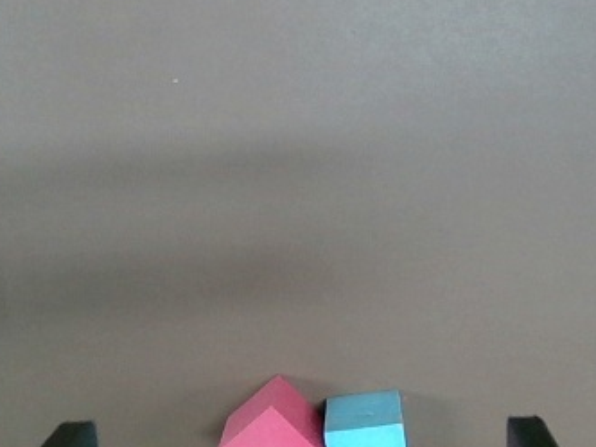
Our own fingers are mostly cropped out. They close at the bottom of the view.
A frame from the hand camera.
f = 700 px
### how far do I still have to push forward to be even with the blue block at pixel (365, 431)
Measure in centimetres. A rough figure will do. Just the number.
35

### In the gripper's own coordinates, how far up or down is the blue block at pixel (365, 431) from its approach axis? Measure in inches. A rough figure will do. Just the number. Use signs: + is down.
+7

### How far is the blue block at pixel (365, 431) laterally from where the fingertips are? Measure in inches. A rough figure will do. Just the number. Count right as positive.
+1

